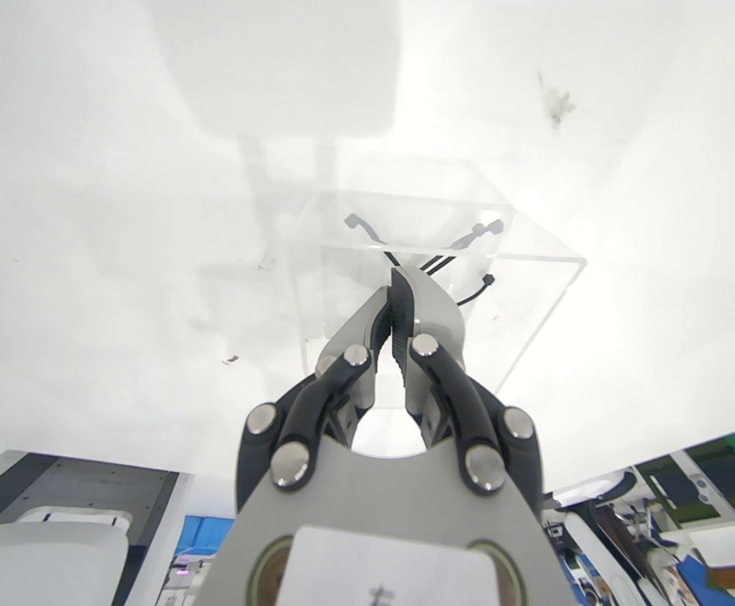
Point to any box. Don't guess: give "NOT_FOUND" if it isn't shown.
=> (541, 256)
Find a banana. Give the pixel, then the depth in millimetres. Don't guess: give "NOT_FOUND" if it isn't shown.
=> NOT_FOUND
